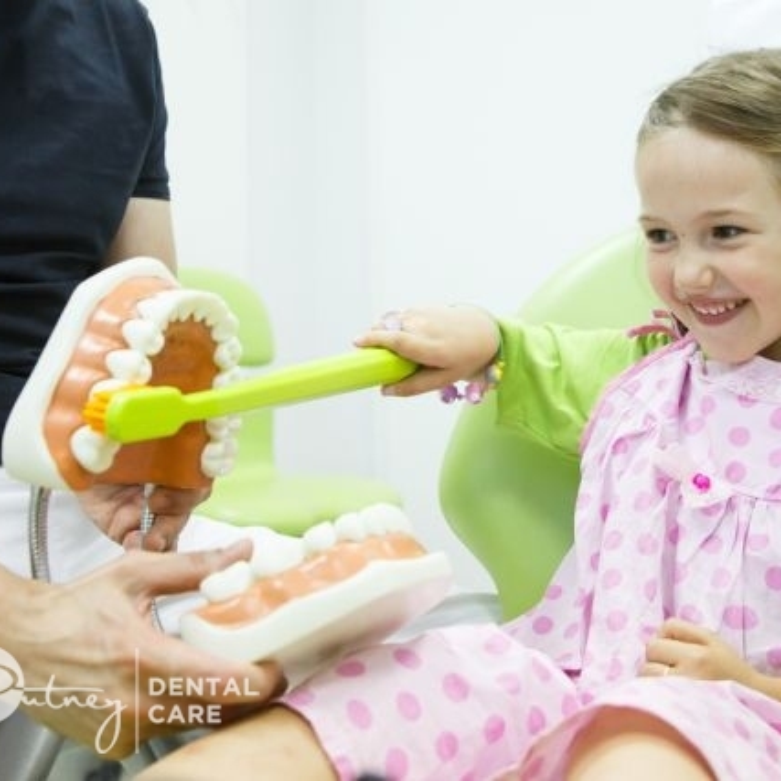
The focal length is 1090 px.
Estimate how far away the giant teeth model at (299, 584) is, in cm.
47.9
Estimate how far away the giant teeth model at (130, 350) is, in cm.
52.5
